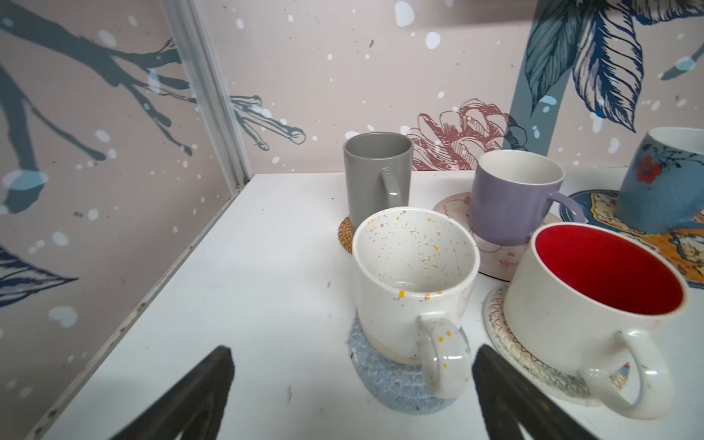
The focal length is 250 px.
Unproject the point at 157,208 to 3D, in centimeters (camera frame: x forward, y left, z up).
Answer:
(37.0, 28.9, 1.0)

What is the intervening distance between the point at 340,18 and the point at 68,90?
364mm

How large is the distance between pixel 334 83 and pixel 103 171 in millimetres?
359

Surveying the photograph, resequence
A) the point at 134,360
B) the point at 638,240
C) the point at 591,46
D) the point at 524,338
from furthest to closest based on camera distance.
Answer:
the point at 591,46 > the point at 638,240 > the point at 134,360 > the point at 524,338

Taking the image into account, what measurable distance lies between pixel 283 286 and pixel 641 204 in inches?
17.47

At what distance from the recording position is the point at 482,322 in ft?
0.78

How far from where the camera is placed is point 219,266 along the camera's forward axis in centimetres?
31.8

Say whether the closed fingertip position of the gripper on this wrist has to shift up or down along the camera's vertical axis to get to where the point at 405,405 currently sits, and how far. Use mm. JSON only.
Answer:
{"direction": "down", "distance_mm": 85}

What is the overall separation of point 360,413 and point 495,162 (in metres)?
0.31

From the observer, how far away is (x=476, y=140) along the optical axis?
48.6 cm

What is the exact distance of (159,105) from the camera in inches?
14.59

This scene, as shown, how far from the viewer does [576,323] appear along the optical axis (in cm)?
16.2

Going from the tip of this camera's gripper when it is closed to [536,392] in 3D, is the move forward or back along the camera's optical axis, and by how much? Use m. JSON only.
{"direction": "back", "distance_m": 0.026}

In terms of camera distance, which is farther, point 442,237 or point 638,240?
point 638,240

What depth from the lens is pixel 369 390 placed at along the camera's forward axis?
19.8 cm

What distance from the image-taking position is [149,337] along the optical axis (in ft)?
0.81

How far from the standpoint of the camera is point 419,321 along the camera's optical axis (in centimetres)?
15.2

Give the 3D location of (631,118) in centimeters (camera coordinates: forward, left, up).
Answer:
(44.5, -50.8, 16.3)

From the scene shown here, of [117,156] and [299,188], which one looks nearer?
[117,156]

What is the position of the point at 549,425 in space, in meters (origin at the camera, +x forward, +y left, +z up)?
(0.060, -0.049, -0.048)

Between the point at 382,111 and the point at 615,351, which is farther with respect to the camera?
the point at 382,111

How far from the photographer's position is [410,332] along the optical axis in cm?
16.3

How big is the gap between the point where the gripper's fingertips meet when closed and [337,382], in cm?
13.6

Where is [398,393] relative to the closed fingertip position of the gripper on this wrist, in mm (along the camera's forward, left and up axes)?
(98, -38, -80)

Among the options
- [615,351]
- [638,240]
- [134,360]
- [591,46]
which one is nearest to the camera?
[615,351]

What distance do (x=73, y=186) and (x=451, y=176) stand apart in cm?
52.5

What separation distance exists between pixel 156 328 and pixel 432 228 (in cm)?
29.1
